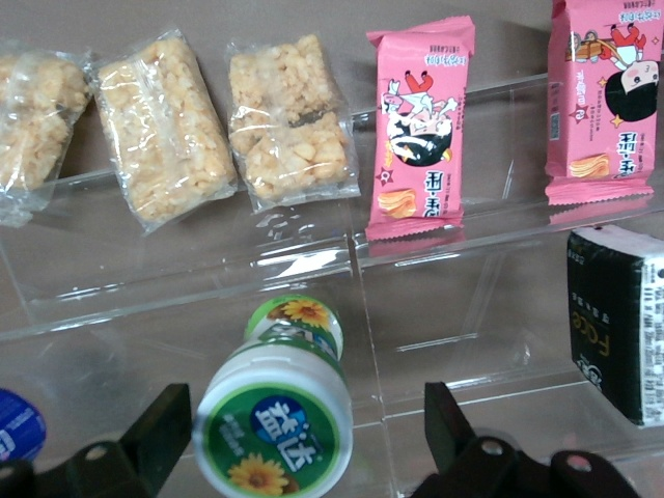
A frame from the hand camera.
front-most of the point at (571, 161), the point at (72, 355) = point at (571, 161)
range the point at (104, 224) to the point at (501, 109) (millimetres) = 292
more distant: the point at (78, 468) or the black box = black box
